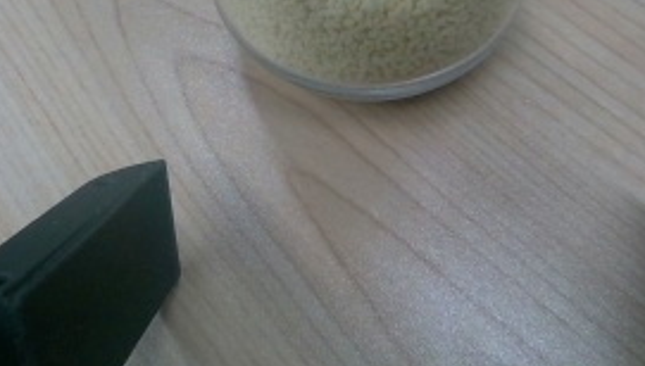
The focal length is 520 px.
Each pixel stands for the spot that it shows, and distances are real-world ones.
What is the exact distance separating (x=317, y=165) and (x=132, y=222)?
0.05 metres

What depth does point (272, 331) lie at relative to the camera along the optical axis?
0.10 m

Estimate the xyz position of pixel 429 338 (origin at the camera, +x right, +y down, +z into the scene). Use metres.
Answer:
(0.021, 0.030, 0.100)

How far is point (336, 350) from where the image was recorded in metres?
0.10

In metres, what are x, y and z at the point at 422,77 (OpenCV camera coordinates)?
(0.021, -0.022, 0.104)

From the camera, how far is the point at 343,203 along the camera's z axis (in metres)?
0.11

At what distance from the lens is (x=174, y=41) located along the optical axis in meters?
0.13

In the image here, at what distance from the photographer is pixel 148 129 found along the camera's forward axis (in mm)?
124

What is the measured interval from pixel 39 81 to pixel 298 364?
3.63 inches

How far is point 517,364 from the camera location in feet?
0.32

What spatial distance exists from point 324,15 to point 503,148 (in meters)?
0.05

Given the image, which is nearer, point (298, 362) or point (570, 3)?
point (298, 362)

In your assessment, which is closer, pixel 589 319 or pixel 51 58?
pixel 589 319

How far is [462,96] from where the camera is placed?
0.394 ft

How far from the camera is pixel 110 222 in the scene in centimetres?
7.3

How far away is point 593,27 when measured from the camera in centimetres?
12.5

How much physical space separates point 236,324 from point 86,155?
0.05m

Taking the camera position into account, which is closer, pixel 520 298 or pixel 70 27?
pixel 520 298

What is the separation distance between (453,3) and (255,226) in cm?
6.0

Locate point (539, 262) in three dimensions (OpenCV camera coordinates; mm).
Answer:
(45, 16, 104)

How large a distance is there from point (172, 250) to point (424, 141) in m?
0.06
